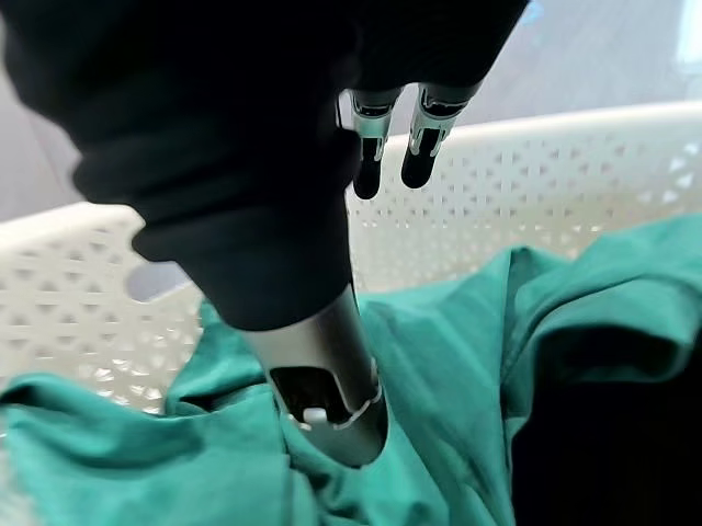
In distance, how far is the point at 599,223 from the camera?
23.7 cm

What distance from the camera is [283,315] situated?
6.2cm

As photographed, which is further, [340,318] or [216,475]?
[216,475]

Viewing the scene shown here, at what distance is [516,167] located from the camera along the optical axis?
0.248 metres

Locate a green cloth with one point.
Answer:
(461,363)

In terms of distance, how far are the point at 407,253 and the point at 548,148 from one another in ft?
0.421

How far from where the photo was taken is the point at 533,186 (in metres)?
0.248

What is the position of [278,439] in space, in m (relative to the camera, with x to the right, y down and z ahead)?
(-0.024, 0.068, 0.147)

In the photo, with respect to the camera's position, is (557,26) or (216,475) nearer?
(216,475)

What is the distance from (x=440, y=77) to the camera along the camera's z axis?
0.286 feet

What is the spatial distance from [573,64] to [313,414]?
512 millimetres

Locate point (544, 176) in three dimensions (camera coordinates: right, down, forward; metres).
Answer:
(0.146, -0.071, 0.242)

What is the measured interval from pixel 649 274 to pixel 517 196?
149 millimetres

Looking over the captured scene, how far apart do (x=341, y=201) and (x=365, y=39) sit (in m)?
0.033

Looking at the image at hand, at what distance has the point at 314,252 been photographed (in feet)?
0.192

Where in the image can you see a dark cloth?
(614, 439)

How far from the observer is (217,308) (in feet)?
0.213

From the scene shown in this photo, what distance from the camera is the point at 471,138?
0.254m

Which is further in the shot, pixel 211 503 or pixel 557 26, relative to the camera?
pixel 557 26
